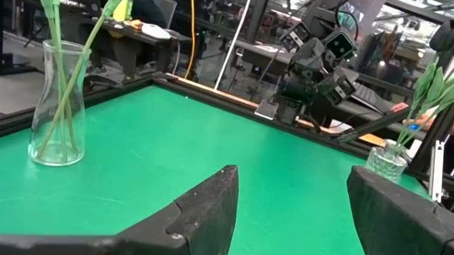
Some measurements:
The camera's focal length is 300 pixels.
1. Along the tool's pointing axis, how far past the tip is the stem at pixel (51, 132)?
Still 0.238 m.
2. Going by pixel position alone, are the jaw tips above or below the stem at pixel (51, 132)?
The jaw tips appear below the stem at pixel (51, 132) in the photo.
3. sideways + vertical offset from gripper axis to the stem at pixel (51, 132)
Shift 0.266 m left and 0.072 m down.
